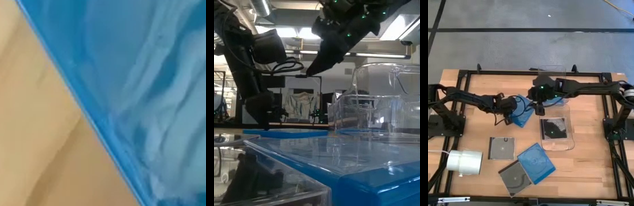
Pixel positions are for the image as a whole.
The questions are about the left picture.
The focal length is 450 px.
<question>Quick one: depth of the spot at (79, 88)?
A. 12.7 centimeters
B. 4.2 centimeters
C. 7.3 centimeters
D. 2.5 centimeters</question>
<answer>A.</answer>
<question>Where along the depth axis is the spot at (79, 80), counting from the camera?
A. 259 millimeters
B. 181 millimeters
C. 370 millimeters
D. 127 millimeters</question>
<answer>D.</answer>
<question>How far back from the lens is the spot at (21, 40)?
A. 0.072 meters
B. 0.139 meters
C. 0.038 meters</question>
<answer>B.</answer>
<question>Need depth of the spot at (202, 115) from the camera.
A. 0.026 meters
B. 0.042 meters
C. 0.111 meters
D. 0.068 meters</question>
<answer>C.</answer>
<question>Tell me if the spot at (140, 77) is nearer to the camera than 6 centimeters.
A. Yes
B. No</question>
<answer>B.</answer>
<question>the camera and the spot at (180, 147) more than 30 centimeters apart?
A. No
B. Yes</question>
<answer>A.</answer>
